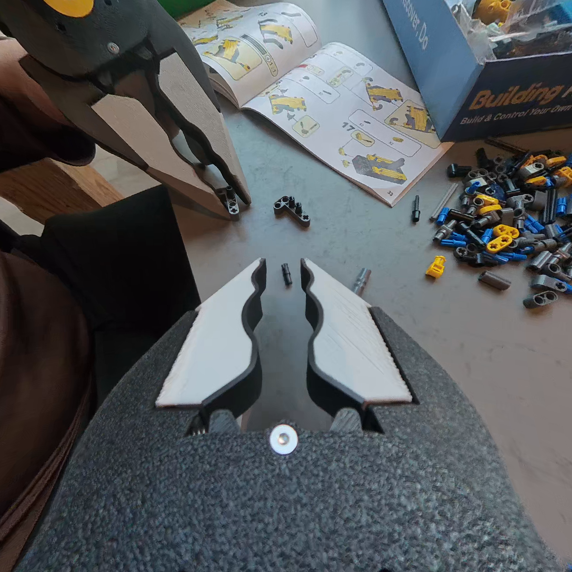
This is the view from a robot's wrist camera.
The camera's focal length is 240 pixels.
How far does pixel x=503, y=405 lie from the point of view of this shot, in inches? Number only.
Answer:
5.5
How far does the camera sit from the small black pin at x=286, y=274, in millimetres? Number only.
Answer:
174
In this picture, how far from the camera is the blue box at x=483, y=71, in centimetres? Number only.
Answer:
16.0
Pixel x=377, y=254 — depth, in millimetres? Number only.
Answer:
180
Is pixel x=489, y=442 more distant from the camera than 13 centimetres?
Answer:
No
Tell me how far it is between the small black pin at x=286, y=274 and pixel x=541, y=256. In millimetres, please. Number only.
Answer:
174
